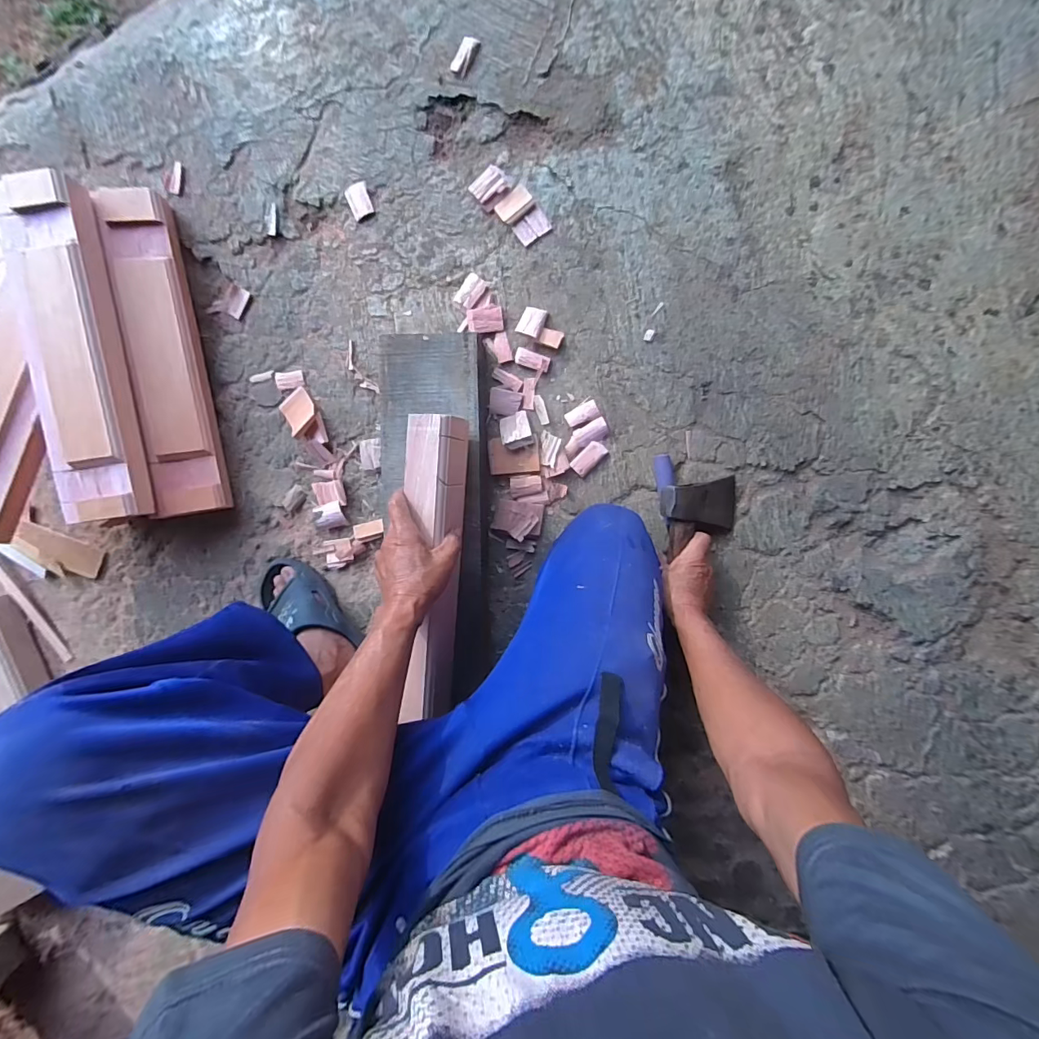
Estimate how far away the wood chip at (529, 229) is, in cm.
69.3
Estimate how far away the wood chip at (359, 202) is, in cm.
71.9
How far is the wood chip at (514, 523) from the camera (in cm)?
72.4
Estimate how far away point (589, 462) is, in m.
0.701
